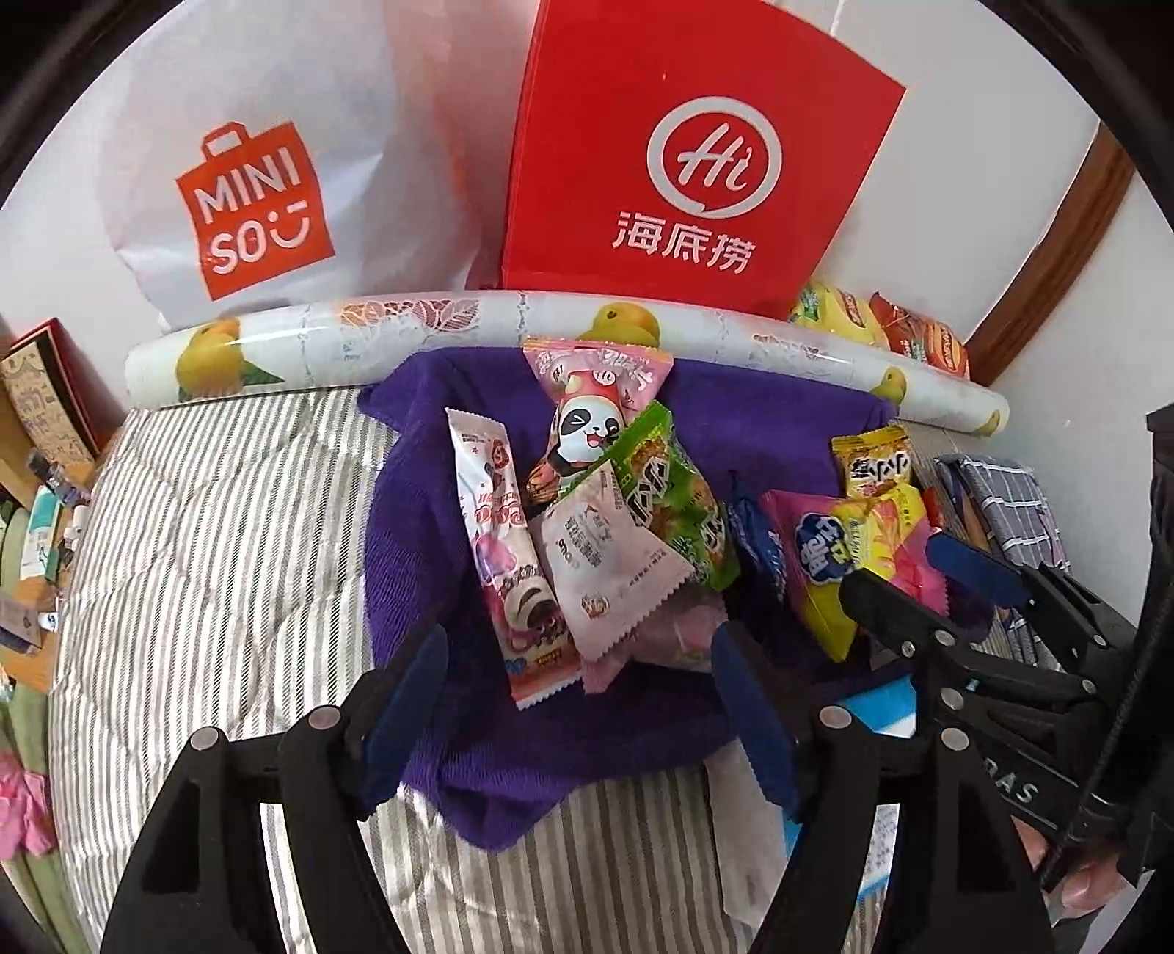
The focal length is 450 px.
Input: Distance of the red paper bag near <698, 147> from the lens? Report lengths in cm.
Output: 19.0
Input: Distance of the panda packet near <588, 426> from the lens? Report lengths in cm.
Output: 19.8
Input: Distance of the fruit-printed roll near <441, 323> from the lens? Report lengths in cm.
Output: 21.9
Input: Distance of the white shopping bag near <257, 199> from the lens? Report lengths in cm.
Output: 14.9
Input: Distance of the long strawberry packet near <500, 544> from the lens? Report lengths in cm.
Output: 17.9
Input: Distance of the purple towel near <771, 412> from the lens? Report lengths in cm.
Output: 28.7
